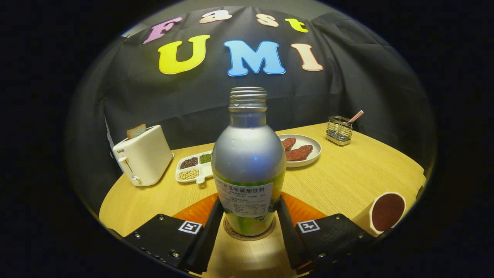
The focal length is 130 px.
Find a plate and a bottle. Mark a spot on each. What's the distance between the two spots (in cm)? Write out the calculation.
Plate: pixel (304, 140), depth ≈ 41.9 cm
Bottle: pixel (247, 155), depth ≈ 8.2 cm
Gap across the image ≈ 19.2 cm
Depth gap = 41.9 - 8.2 = 33.7 cm
Straight-line distance = sqrt(gap across the image^2 + depth gap^2) = sqrt(19.2^2 + 33.7^2) = 38.8 cm
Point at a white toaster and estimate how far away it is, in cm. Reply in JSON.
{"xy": [143, 153], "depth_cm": 24.4}
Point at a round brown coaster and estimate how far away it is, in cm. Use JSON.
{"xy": [247, 238], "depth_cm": 13.3}
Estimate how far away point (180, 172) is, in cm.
32.7
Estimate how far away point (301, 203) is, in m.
0.105
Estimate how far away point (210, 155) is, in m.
0.416
